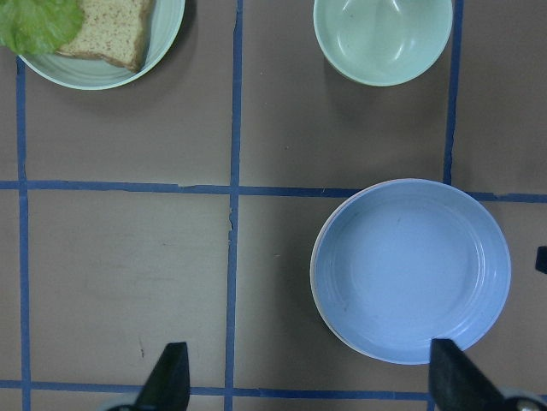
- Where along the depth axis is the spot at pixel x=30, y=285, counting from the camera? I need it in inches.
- Roughly 18.3 inches.
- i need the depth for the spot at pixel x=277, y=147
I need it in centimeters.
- The camera is 45.3 centimeters from the spot at pixel x=277, y=147.
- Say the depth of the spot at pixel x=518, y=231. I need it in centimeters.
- It's about 46.2 centimeters away.
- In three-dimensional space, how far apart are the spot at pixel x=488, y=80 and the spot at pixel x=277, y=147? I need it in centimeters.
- Approximately 25.0 centimeters.
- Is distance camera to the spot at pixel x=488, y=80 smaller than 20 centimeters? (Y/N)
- N
